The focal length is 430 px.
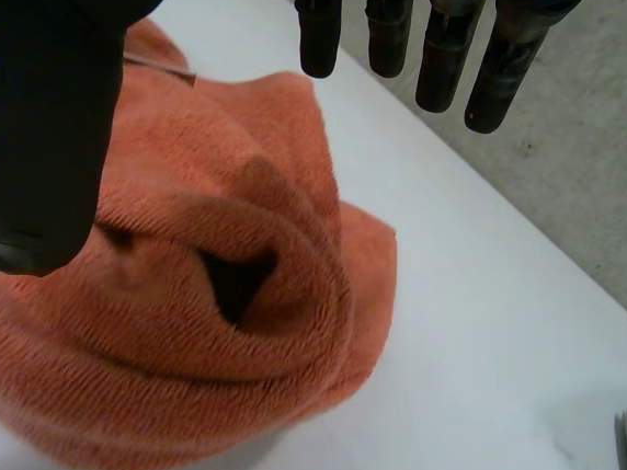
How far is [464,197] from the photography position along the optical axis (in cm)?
56.5

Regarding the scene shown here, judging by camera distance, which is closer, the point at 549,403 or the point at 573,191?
the point at 549,403

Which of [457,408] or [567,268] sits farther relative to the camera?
[567,268]

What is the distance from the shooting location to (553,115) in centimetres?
60.1

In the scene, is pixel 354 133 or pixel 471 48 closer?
pixel 354 133

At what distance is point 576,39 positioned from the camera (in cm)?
56.5

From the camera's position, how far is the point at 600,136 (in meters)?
0.577

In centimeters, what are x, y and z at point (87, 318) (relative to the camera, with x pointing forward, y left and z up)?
(13.5, 7.2, -2.6)

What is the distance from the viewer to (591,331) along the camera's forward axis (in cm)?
48.9

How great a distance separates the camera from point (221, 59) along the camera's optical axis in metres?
0.460

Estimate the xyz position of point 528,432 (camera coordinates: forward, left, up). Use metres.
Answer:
(0.310, -0.153, -0.140)

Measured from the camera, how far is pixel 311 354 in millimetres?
149

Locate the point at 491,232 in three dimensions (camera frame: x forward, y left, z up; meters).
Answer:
(0.529, -0.216, 0.003)

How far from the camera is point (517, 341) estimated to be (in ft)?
1.270

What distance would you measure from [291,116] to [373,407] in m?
0.184

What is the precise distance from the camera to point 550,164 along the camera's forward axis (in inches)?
24.35

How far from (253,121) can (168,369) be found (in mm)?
180

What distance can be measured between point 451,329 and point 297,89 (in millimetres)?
217

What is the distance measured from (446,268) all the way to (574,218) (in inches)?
12.98

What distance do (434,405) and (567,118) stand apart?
49.3 centimetres

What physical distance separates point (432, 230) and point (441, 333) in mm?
139

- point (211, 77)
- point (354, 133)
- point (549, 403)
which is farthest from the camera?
point (354, 133)

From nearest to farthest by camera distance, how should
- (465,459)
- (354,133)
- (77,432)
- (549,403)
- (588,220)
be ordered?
(77,432) → (465,459) → (549,403) → (354,133) → (588,220)
